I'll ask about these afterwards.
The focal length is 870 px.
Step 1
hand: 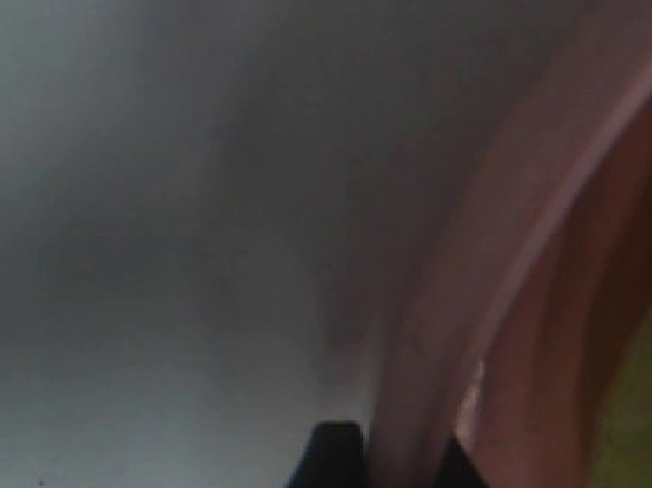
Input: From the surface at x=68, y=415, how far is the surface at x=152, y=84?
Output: 5.0 cm
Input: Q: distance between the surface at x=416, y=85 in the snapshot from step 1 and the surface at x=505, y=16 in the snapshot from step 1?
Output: 1.6 cm
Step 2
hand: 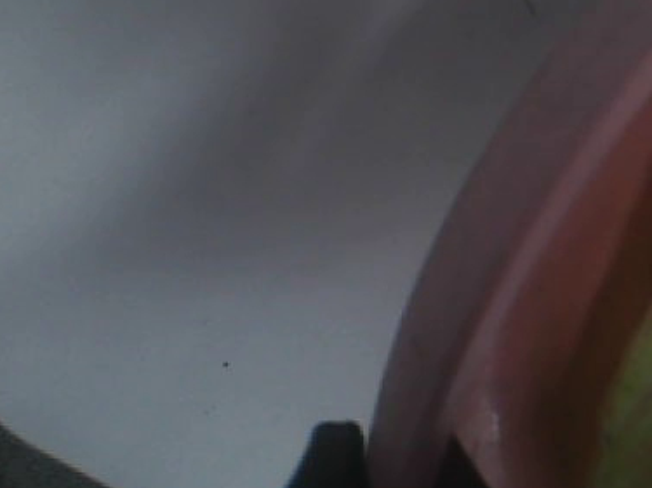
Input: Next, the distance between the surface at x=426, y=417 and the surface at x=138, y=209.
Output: 11.7 cm
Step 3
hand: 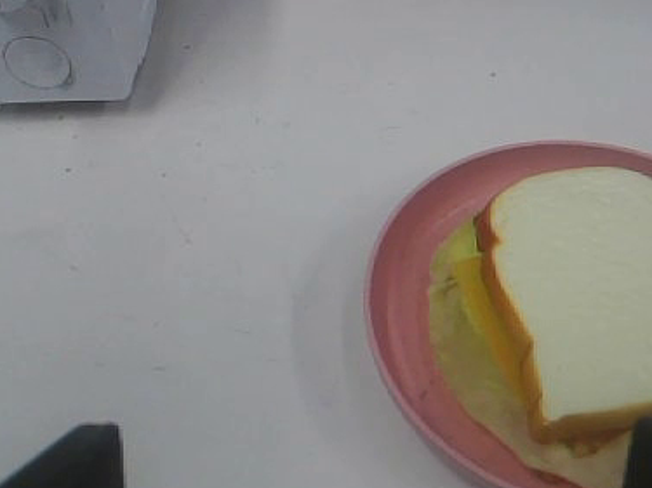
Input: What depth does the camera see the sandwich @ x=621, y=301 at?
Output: 36.3 cm
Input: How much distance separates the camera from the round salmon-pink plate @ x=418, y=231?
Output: 43.8 cm
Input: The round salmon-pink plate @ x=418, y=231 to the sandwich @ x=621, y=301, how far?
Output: 11.3 cm
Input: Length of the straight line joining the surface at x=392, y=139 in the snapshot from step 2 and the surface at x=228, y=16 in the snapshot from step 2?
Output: 5.0 cm
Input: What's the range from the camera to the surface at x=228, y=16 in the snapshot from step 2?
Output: 18.8 cm
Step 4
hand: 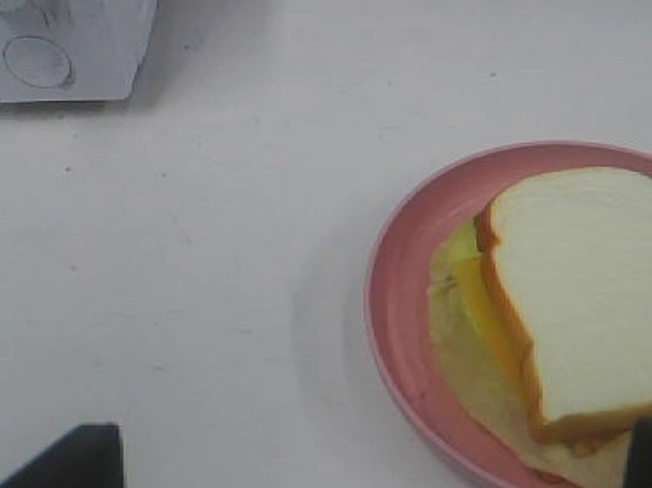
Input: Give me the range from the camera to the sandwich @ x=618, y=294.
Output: 36.6 cm
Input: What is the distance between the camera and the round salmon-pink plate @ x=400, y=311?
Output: 41.4 cm
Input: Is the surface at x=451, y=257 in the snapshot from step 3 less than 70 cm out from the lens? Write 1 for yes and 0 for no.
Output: 1
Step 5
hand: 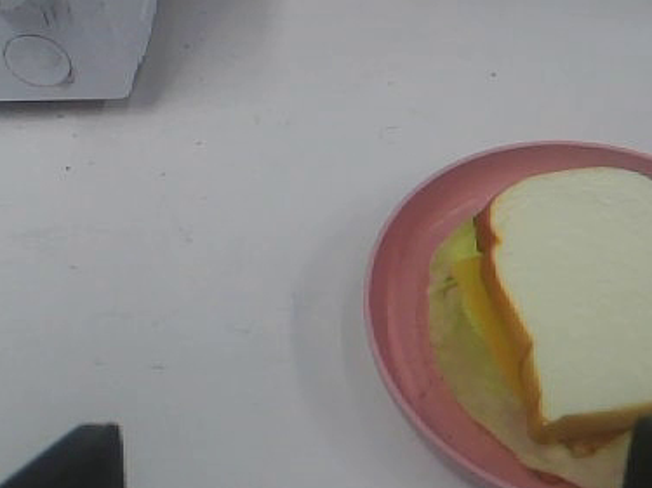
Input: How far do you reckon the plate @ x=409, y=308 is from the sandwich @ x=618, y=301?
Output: 9.9 cm
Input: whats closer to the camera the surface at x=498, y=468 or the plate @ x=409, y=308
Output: The surface at x=498, y=468
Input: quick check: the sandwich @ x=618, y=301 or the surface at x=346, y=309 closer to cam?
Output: The sandwich @ x=618, y=301
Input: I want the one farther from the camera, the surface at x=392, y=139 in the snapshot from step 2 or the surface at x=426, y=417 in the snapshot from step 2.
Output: The surface at x=392, y=139 in the snapshot from step 2
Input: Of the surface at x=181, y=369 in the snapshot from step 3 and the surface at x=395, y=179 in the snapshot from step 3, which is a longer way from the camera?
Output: The surface at x=395, y=179 in the snapshot from step 3
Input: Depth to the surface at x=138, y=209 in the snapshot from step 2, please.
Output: 19.9 cm
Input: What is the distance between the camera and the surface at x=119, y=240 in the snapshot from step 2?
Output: 20.0 cm
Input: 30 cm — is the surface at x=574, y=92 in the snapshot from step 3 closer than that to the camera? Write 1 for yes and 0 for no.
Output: 0
